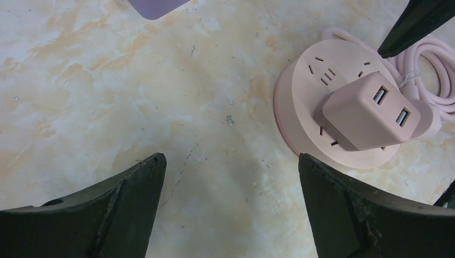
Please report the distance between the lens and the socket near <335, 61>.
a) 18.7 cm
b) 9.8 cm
a
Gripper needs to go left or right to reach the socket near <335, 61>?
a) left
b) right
b
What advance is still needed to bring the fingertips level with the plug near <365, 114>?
0.8 cm
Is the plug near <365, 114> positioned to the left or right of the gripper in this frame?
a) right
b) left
a
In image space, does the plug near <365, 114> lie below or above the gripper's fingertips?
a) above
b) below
a
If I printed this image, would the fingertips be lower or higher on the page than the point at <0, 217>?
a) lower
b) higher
b
